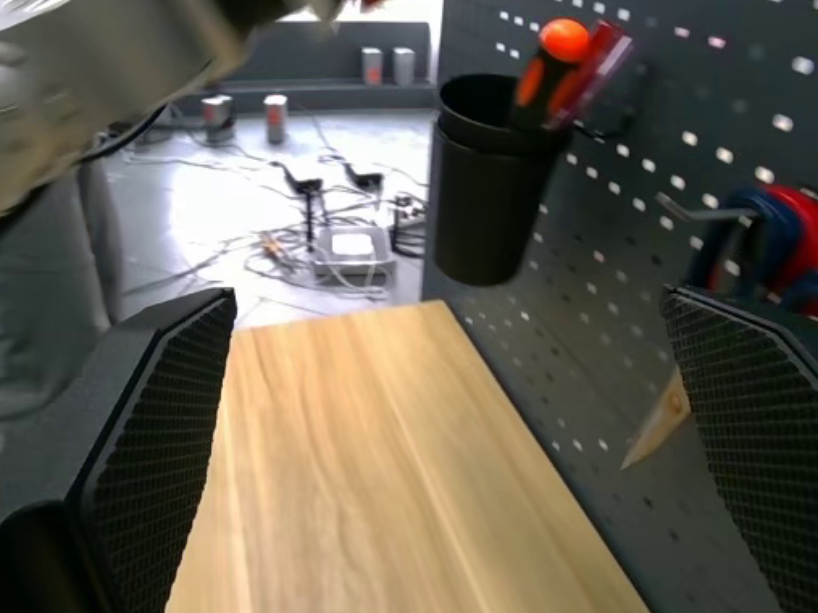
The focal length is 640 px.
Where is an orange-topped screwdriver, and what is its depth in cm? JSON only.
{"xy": [562, 50], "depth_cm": 31.4}
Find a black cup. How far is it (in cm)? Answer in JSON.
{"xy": [497, 166], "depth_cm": 33.8}
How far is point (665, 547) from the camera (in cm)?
36.9
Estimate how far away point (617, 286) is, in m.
0.379
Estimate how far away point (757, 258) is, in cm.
23.9
